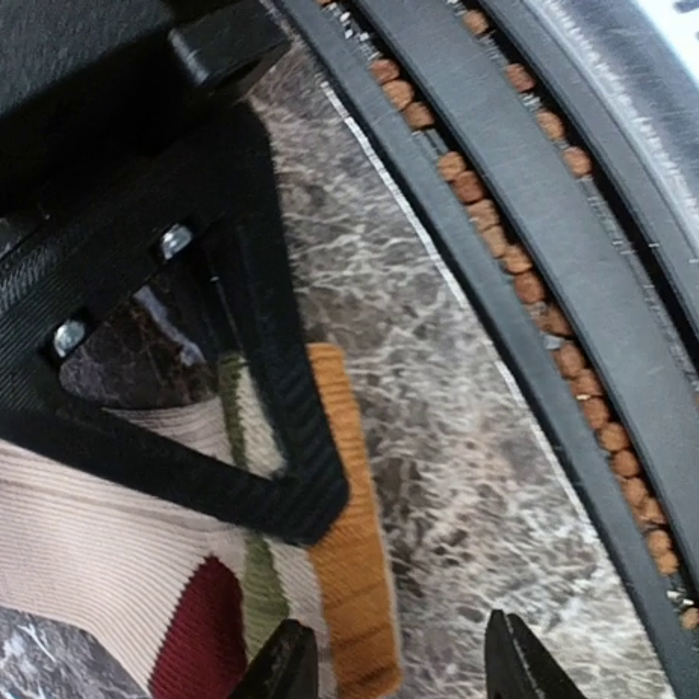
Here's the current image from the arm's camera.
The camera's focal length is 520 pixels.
**hey, in this photo is the black edge rail at x=686, y=657 on the left or right side of the bundled striped sock at x=182, y=593?**
Right

**Would the fingertips undershoot the level of the black edge rail at x=686, y=657 were the gripper moved 1 inch forward along its axis? Yes or no?**
No

